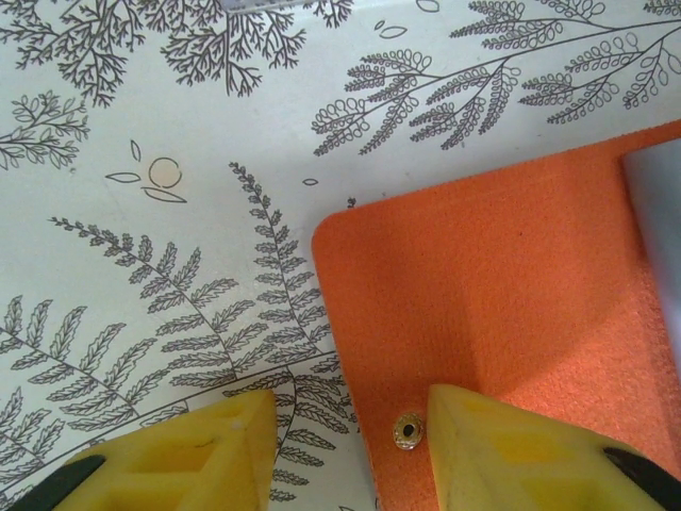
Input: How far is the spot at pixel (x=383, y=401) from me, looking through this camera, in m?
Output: About 0.092 m
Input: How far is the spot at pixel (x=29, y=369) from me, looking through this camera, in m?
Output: About 0.096 m
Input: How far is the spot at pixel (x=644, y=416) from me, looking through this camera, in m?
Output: About 0.092 m
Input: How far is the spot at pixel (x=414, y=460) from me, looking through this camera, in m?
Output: About 0.094 m
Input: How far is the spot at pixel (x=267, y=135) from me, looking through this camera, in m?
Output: About 0.095 m
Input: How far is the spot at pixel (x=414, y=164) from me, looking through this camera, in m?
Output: About 0.096 m
